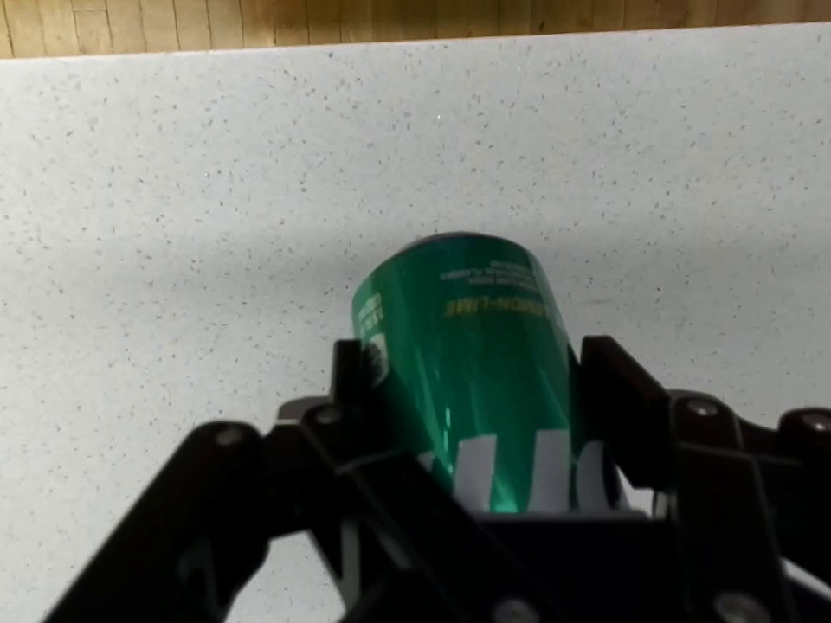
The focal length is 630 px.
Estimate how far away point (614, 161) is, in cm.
37.8
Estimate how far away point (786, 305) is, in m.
0.41
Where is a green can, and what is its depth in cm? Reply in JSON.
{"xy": [461, 334], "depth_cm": 14.4}
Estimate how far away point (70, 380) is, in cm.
39.6
